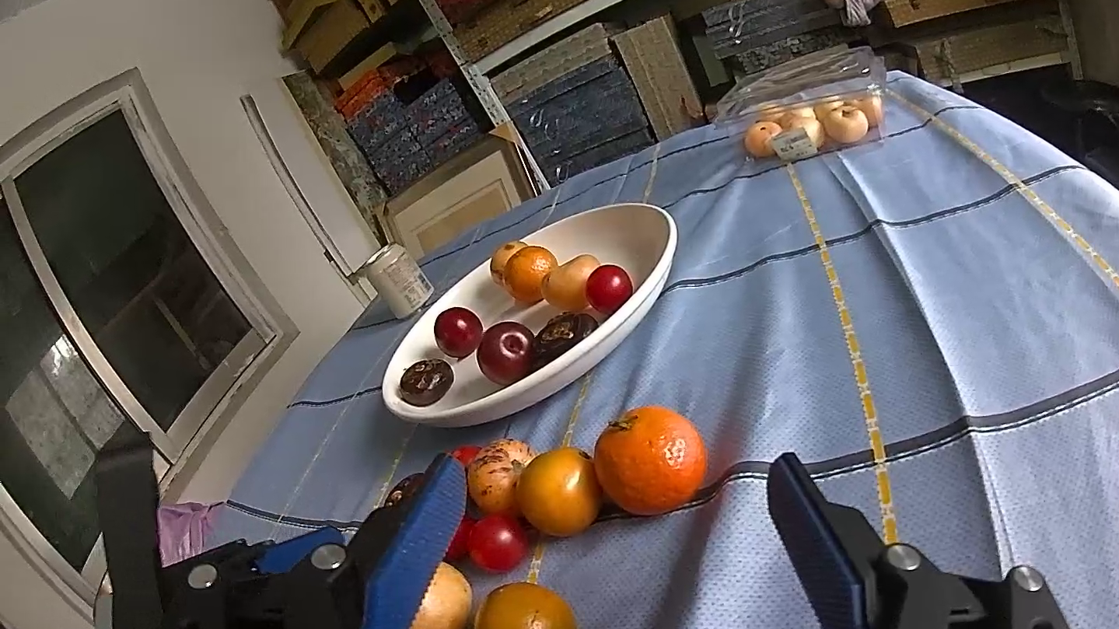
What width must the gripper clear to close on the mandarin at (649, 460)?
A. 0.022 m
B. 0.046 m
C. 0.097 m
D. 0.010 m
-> B.
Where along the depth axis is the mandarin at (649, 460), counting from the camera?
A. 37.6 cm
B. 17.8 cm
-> B.
